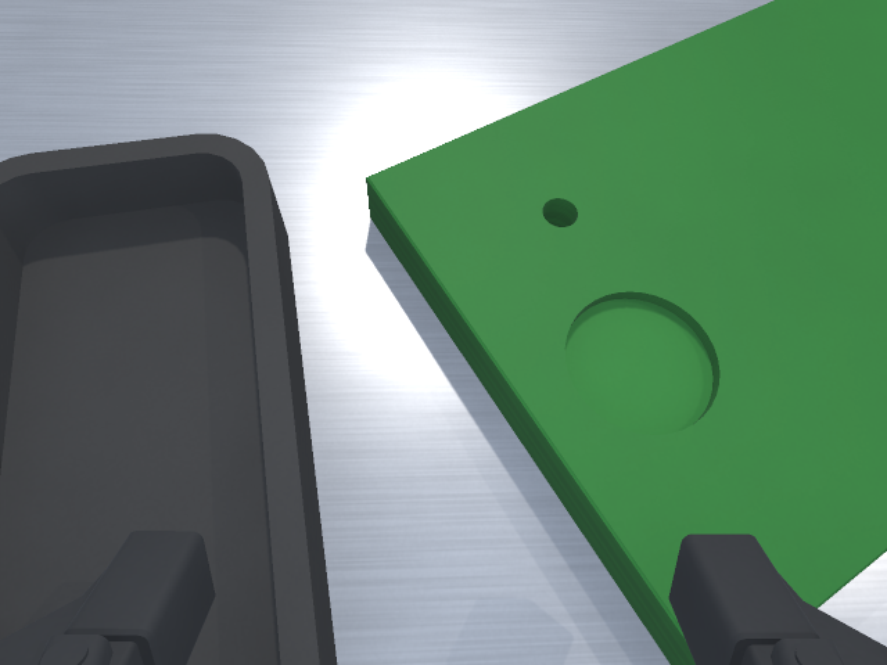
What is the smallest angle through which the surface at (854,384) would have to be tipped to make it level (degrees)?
0
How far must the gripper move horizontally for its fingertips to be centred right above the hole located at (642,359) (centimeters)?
5.7
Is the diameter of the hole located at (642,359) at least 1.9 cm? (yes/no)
yes
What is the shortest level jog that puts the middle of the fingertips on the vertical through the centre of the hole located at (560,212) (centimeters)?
8.0
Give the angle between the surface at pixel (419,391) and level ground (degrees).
0
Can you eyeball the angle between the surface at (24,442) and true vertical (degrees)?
90
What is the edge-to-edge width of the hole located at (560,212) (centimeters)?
0.8
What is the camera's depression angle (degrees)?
64
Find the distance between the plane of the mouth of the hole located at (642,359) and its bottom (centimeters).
0.3
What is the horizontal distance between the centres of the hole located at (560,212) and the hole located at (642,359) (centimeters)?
3.8
